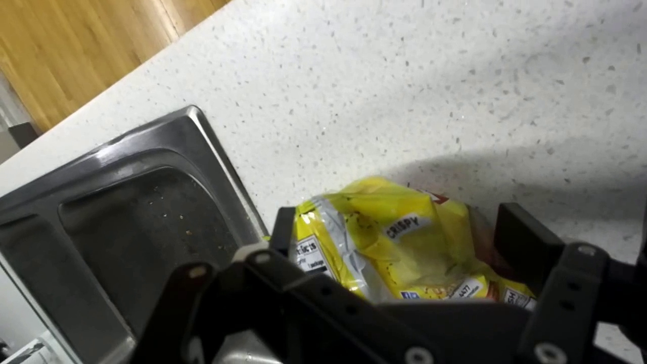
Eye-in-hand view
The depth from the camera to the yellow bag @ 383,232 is 7 inches.
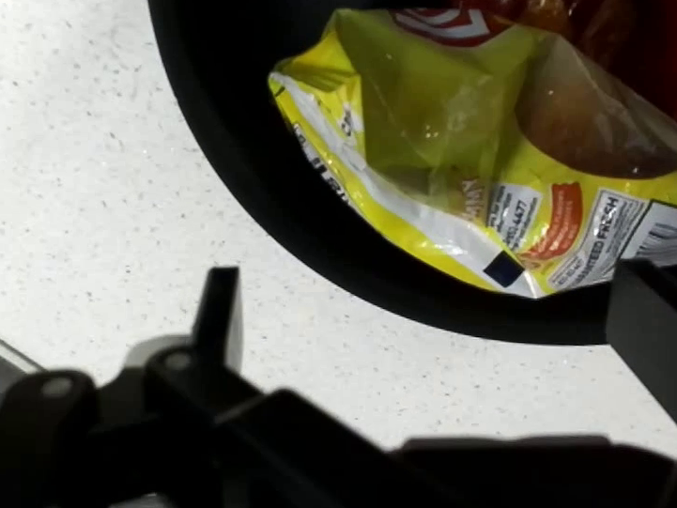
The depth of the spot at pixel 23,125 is 12 inches.
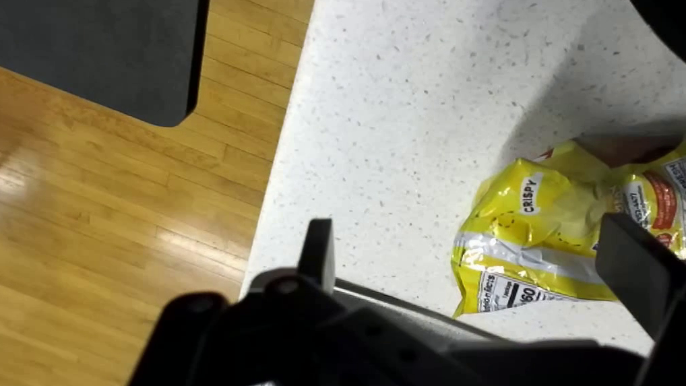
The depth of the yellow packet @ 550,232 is 9 inches.
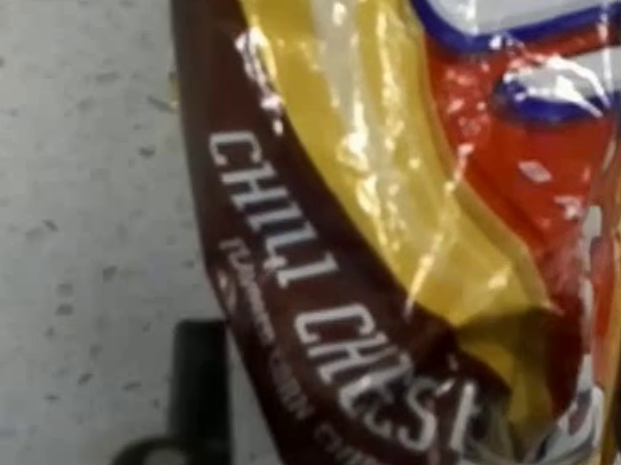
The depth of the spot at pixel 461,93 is 5 inches.
